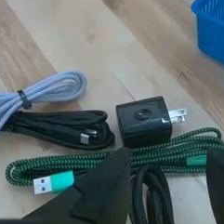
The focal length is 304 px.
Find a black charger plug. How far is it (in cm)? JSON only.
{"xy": [141, 120], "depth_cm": 23.1}
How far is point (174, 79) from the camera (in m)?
0.29
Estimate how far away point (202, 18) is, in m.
0.25
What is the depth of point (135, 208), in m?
0.20
